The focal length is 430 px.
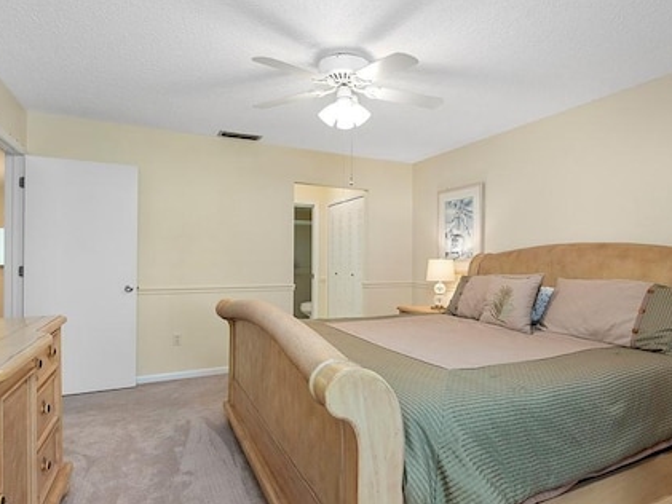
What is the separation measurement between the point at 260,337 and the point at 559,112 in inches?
114

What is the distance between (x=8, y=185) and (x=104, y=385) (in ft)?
5.94

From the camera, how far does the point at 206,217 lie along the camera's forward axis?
4.35m

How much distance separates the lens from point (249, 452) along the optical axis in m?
2.32

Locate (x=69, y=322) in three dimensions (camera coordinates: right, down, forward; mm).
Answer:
(-2199, 593, 3687)

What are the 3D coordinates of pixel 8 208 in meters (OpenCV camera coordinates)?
(-2.60, -0.35, 3.60)

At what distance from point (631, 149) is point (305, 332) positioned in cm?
270

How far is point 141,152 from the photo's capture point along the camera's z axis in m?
4.09

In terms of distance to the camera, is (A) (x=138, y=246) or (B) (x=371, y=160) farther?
(B) (x=371, y=160)

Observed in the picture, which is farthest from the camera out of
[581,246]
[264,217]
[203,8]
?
[264,217]

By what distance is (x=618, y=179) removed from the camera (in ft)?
9.58

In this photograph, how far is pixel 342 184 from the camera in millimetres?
4946

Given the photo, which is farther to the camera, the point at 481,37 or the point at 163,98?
the point at 163,98

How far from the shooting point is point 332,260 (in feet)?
19.8

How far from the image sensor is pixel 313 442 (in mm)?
1525

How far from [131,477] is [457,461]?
1874 mm

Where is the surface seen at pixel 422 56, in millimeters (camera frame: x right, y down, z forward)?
(512, -1141, 2489)

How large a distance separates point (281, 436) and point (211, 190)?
2997 mm

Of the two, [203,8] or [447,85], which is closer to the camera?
[203,8]

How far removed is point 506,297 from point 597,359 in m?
1.01

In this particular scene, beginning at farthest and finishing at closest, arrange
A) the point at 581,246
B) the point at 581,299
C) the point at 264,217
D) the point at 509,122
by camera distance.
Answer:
1. the point at 264,217
2. the point at 509,122
3. the point at 581,246
4. the point at 581,299

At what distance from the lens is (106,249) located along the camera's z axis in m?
3.86

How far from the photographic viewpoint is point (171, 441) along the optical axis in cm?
275
